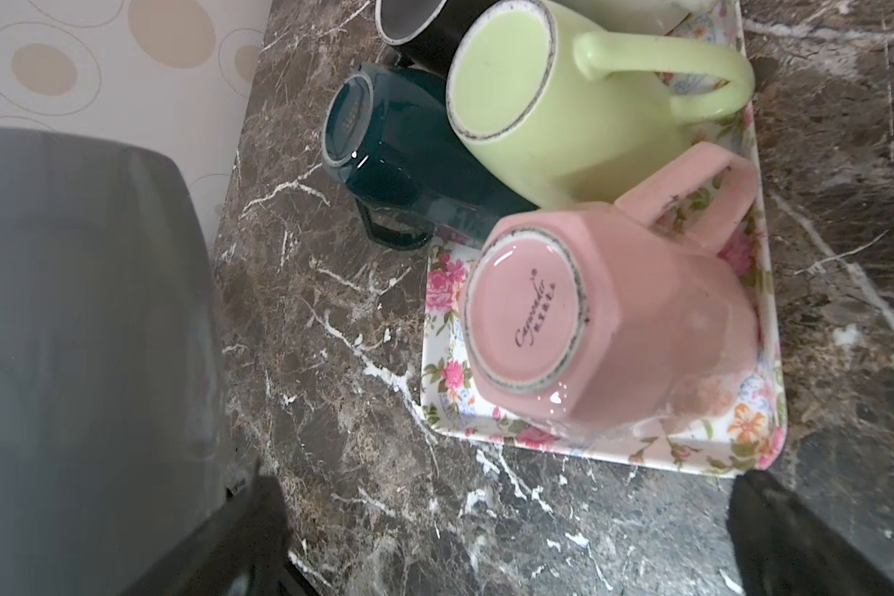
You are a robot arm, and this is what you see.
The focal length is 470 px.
Along the gripper's pointing direction, the green mug @ (565, 115) lies ahead of the fingertips by 11.1 centimetres.
Depth-wise, along the approach, the pink mug @ (608, 312) lies in front of the fingers by 4.3 centimetres.
Centering the tool tip on the pink mug @ (608, 312) calls for a sideways translation of 2.6 centimetres right.
To grasp the floral tray @ (735, 441), the jaws have to slide right.
Projected onto the approach axis, the distance from the fingertips to the floral tray @ (735, 441) comes to 7.8 centimetres.
I need to move sideways to line up with the green mug @ (565, 115), and the move is 1.9 centimetres right.
